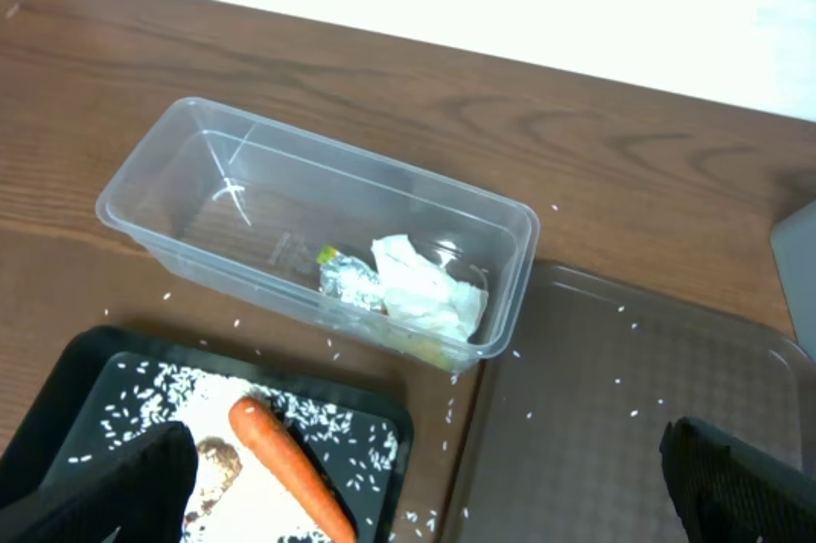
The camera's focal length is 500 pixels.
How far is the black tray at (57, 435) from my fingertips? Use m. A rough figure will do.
Approx. 0.40m
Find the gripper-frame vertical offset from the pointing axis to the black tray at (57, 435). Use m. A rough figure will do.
0.20m down
